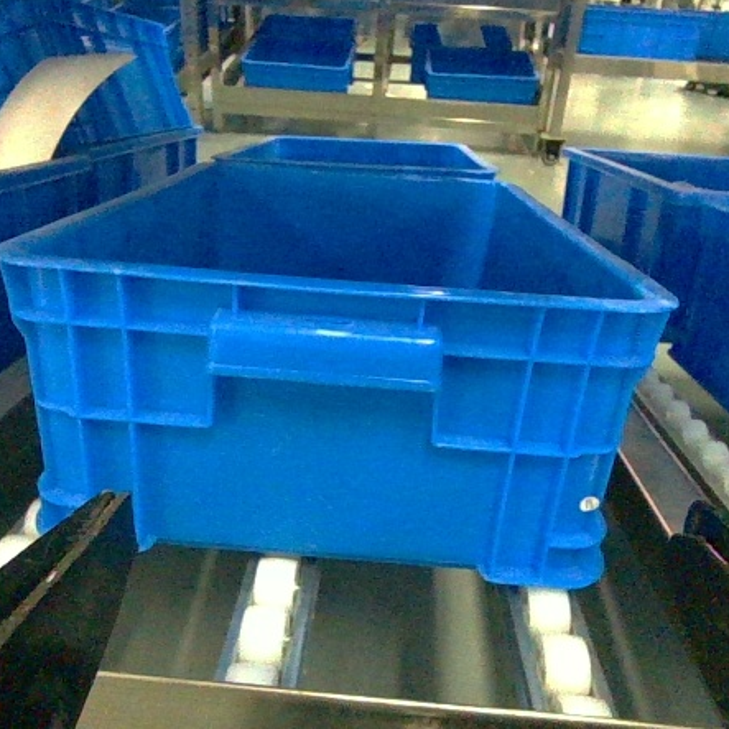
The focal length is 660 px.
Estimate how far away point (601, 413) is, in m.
0.32
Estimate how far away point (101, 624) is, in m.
0.09
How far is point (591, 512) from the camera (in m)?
0.35
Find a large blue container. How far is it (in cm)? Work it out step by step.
Position in the image: (379, 366)
Edge pixels: (24, 335), (631, 394)
Apparent size = sqrt((631 - 24)^2 + (394 - 335)^2) = 610 px
Physical size: about 29.6 cm
Distance from the camera = focal length * physical size / apparent size = 660 * 29.6 / 610 = 32.0 cm
